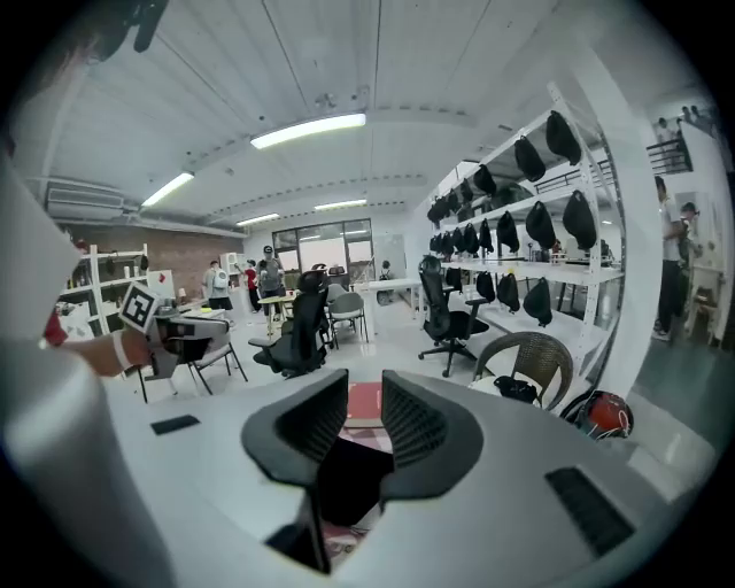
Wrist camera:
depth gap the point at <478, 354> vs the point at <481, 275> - 0.20 m.
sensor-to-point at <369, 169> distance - 2.87 m.
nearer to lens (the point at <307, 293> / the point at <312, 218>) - The point at <307, 293>.
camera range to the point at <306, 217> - 4.14 m.
